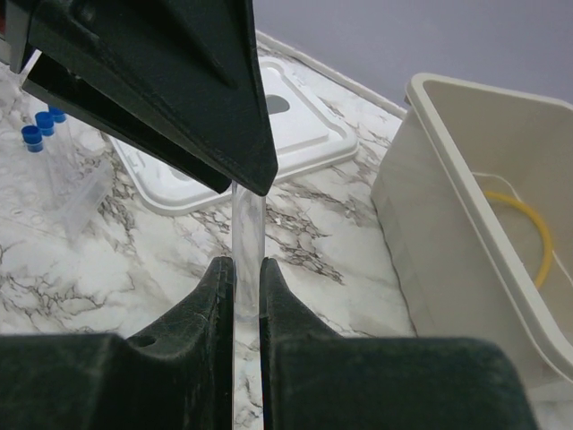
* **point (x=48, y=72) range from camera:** 12 cm
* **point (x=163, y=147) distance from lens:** 14 cm
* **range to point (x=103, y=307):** 30 cm
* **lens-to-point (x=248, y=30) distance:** 12 cm
